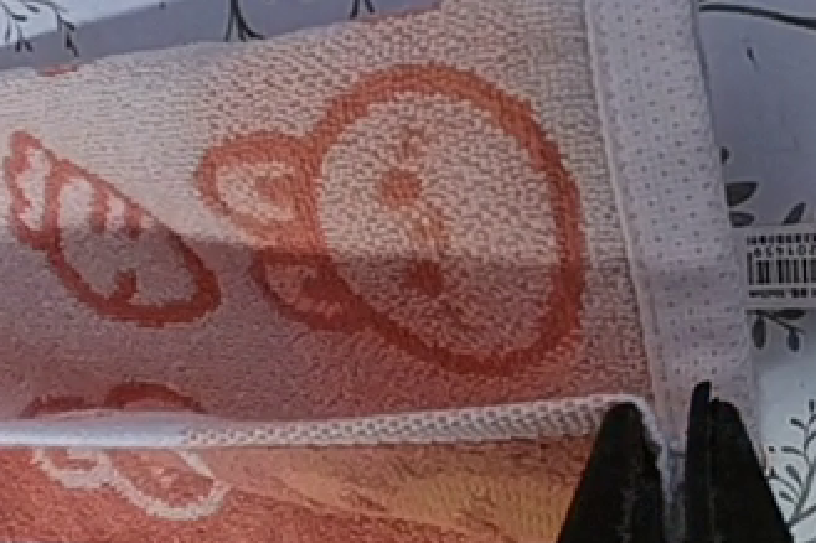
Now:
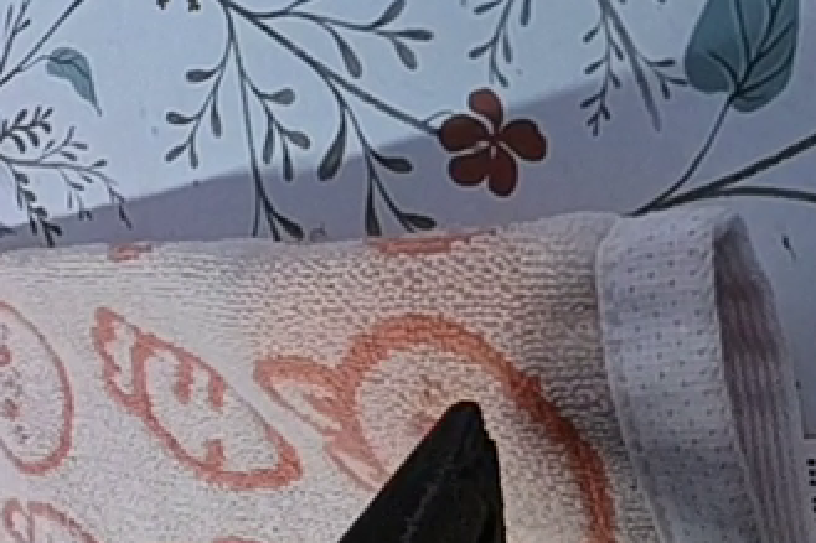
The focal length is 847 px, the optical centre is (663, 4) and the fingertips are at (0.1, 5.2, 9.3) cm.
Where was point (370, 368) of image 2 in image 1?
[345, 128]
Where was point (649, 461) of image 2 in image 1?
[630, 177]
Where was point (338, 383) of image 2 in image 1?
[304, 152]
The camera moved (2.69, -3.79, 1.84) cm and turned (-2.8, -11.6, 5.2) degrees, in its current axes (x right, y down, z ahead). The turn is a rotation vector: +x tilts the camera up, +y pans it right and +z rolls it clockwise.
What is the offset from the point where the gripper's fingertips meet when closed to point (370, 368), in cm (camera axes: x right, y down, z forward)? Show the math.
Match in image 1: (345, 128)
Lens distortion: too large to triangulate
Depth ≈ 11.5 cm
Right of the camera ≈ -4.4 cm
Down from the camera ≈ 5.5 cm
From the fingertips = (right, down, depth) - fingertips = (-4.4, 5.5, 11.5) - (0.1, 5.2, 9.3) = (-4.5, 0.3, 2.2) cm
Would the fingertips close on that exact spot? no
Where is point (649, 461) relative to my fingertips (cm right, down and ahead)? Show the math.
Match in image 1: (630, 177)
Lens distortion: too large to triangulate
Depth ≈ 9.7 cm
Right of the camera ≈ -0.2 cm
Down from the camera ≈ 5.8 cm
From the fingertips = (right, down, depth) - fingertips = (-0.2, 5.8, 9.7) - (0.1, 5.2, 9.3) = (-0.3, 0.6, 0.4) cm
Would the fingertips close on that exact spot? yes
